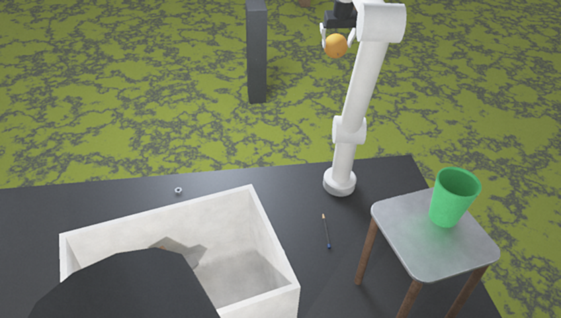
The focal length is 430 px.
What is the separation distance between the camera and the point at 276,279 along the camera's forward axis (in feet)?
2.786

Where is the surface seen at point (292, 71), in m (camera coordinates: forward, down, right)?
(2.803, -0.574, 0.081)

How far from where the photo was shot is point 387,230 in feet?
2.410

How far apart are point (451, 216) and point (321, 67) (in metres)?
2.257

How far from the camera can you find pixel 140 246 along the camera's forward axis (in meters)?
0.888

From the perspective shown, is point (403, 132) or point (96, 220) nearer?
point (96, 220)

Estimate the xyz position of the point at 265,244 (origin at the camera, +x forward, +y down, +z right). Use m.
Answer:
(0.866, 0.173, -0.030)

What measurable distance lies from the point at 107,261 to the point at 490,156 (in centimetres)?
235.8

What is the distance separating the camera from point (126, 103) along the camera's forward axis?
98.02 inches

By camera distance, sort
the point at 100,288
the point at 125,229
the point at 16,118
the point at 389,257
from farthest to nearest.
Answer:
the point at 16,118
the point at 389,257
the point at 125,229
the point at 100,288

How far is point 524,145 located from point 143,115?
2.121 m

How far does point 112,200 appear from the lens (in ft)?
3.556

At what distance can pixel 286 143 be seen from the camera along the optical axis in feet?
7.459

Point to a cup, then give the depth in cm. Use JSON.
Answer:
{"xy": [448, 203], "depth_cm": 69.6}

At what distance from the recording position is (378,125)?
7.919 ft

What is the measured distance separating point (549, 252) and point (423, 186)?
105.3 cm

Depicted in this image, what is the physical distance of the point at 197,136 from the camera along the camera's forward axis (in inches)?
90.10

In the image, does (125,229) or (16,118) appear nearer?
(125,229)
